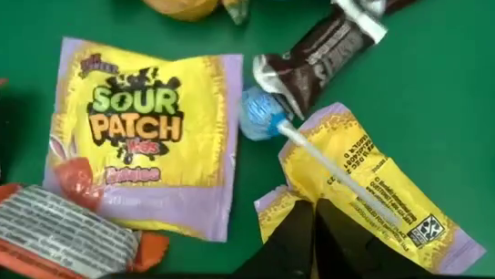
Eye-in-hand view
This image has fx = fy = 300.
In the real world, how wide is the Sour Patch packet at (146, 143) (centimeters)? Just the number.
7.9
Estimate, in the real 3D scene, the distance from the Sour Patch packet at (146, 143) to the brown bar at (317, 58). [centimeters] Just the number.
8.1
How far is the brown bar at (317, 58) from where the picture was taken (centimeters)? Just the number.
12.6
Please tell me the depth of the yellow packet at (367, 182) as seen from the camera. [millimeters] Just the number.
114
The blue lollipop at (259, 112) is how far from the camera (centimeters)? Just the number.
12.0
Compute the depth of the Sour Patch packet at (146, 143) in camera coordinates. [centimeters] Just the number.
12.3
